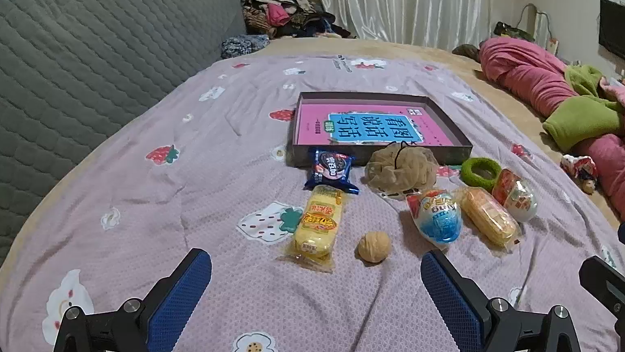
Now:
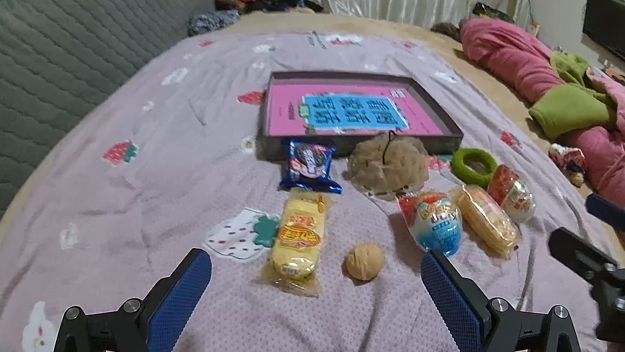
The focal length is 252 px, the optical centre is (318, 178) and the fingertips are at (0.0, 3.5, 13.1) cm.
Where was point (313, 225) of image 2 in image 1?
[331, 213]
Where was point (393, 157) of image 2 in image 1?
[404, 162]
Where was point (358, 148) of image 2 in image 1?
[374, 156]
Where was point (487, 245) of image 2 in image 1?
[489, 239]
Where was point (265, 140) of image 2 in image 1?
[293, 149]
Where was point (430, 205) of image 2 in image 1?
[432, 198]
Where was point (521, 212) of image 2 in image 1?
[523, 210]
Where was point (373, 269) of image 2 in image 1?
[380, 251]
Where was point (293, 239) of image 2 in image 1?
[313, 223]
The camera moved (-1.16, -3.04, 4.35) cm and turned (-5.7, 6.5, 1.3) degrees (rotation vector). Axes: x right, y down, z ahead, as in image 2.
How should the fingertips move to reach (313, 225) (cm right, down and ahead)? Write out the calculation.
Match in image 1: (331, 213)
Lens distortion: small
With the camera's turn undone = (331, 213) rotated by (5.7, -6.5, -1.3) degrees = (303, 188)
Parallax in y = 188 - 225 = -37 px
Pixels from centre = 188 - 178 = 10 px
Depth = (focal length * move down - pixels from centre * move ahead) / parallax = (252 * (-3.04) - 10 * 4.35) / (-37) = (-766.08 - 43.5) / (-37) = -809.58 / (-37) = 21.9 cm
Right of the camera = (x - centre x) * depth / focal length = (313 - 318) * 21.9 / 252 = -0.4 cm
Down from the camera = (y - centre y) * depth / focal length = (225 - 178) * 21.9 / 252 = 4.1 cm
Offset = (right, down, depth) - fingertips = (-0.4, 4.1, 21.9) - (0.0, 3.5, 13.1) = (-0.4, 0.6, 8.8) cm
Would the fingertips close on that exact spot? no
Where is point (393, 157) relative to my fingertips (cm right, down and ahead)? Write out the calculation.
Match in image 1: (404, 162)
Lens distortion: too large to triangulate
Estimated depth ~ 27.5 cm
Right of the camera ~ 8.5 cm
Down from the camera ~ -2.3 cm
Offset = (right, down, depth) - fingertips = (8.5, -2.3, 27.5) - (0.0, 3.5, 13.1) = (8.5, -5.8, 14.4) cm
Would the fingertips close on that exact spot? no
